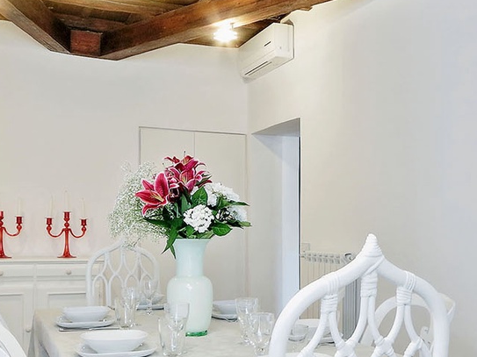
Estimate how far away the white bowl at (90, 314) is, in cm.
289.1
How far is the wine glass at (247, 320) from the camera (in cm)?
233.8
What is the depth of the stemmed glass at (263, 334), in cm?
224.0
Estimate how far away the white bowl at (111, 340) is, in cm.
220.7
